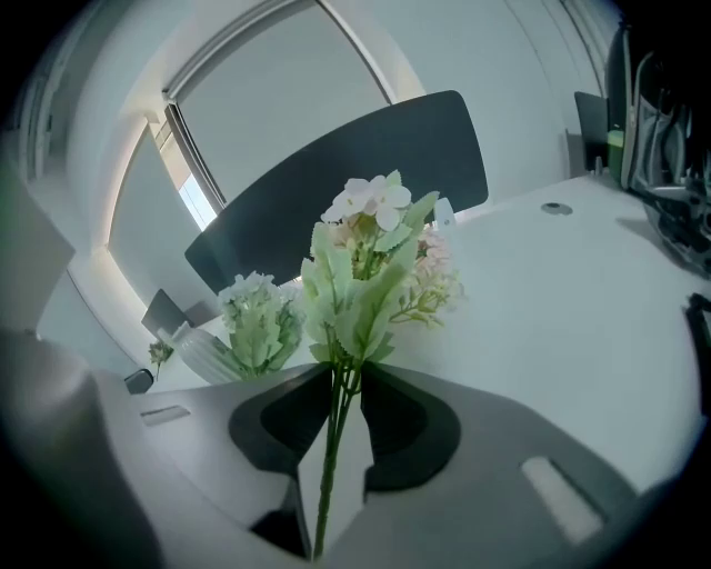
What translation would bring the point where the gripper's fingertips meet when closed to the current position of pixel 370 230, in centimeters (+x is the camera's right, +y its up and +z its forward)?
(2.0, 9.0, 1.1)

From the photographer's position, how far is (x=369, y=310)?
0.326 ft

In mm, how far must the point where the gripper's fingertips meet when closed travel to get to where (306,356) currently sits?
131

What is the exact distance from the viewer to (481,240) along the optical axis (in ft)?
0.755

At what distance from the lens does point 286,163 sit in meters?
0.264

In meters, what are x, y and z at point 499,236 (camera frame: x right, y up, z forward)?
(0.240, 0.074, 0.216)

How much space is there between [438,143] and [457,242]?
7.25 inches

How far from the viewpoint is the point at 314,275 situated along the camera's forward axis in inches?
4.48

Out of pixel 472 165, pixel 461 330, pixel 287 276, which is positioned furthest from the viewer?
pixel 287 276

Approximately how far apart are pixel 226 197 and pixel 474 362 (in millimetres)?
833

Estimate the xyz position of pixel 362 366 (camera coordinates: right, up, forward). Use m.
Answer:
(0.007, -0.052, 0.097)

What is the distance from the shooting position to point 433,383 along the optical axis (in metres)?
0.071

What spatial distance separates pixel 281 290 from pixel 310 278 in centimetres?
16.3

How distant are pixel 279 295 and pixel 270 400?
0.699 feet

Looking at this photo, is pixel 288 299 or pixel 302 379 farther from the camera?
pixel 288 299

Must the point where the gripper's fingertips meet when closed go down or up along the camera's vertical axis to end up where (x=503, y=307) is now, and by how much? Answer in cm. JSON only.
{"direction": "up", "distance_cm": 2.7}

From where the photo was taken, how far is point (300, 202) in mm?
306

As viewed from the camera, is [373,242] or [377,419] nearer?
[377,419]

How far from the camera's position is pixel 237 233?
0.344 m

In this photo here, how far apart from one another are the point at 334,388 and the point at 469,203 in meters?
0.391

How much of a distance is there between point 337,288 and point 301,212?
268mm

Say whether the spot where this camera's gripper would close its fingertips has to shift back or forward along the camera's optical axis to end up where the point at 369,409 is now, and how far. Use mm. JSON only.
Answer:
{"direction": "back", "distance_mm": 18}

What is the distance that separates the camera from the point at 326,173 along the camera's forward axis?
0.275 metres

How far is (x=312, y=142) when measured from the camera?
24.3 centimetres

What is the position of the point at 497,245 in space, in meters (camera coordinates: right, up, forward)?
(0.220, 0.056, 0.205)

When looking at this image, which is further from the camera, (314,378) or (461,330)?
(461,330)

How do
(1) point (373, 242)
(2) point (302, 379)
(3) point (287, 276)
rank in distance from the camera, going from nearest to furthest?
1. (2) point (302, 379)
2. (1) point (373, 242)
3. (3) point (287, 276)
